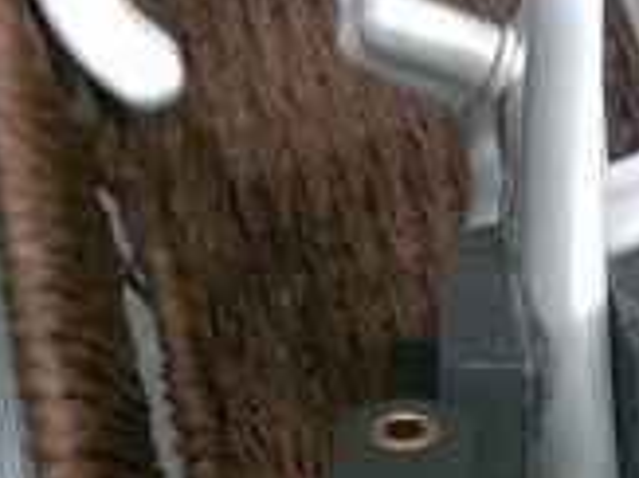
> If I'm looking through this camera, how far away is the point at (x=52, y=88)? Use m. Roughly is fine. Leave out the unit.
0.13
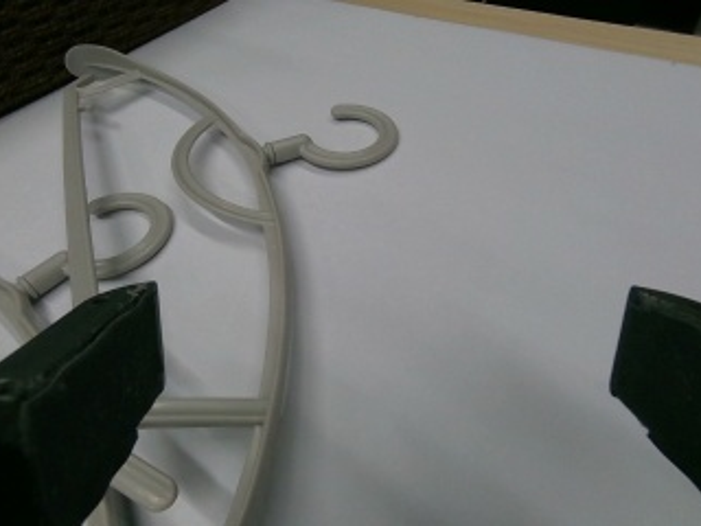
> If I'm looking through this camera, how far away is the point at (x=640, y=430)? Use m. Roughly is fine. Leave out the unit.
0.16
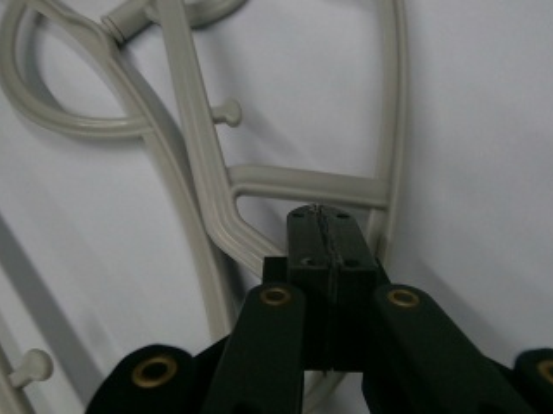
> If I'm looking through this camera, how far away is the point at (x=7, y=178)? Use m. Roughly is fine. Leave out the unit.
0.16
